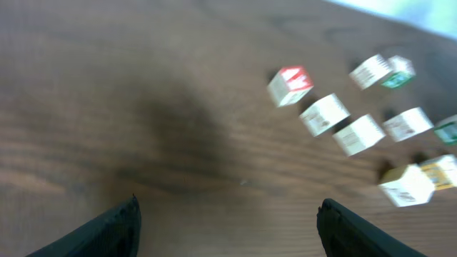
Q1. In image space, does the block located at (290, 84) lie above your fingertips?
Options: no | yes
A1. yes

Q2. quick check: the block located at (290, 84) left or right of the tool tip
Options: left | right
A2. right

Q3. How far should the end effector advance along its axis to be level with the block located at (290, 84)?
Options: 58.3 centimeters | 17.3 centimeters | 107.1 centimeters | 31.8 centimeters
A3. 17.3 centimeters

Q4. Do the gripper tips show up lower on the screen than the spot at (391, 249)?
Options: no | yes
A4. no

